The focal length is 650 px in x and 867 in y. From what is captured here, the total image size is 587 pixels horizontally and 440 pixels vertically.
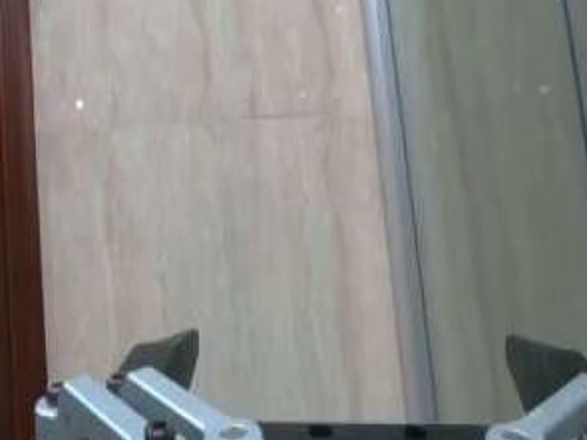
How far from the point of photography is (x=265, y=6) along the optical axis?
38.29 inches

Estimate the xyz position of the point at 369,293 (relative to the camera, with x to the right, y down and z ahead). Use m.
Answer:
(0.113, 0.082, 0.980)

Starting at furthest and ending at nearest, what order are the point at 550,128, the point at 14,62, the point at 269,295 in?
the point at 269,295 → the point at 14,62 → the point at 550,128

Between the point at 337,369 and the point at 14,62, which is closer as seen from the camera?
the point at 14,62

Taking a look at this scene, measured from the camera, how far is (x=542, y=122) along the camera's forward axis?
2.395 ft

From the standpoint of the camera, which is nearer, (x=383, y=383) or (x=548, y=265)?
(x=548, y=265)

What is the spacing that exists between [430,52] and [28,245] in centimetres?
59.2

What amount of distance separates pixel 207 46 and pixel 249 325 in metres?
0.306

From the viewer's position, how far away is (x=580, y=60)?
0.660 metres

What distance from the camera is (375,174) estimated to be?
1004mm

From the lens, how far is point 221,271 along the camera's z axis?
0.908 meters

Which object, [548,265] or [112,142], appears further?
[112,142]

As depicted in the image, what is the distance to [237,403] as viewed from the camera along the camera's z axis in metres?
0.902

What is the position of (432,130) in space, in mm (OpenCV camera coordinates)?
(208, -101, 955)

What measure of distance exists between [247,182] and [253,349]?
0.176 meters

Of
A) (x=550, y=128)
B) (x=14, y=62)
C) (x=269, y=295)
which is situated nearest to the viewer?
(x=550, y=128)

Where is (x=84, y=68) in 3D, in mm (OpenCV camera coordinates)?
(-282, -154, 872)

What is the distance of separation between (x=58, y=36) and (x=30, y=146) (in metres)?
0.123

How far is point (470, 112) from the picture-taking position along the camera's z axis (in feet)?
2.855

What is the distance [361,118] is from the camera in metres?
1.007

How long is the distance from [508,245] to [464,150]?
134 millimetres

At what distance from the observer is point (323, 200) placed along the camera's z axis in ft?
3.185

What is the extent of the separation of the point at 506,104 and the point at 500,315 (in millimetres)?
202
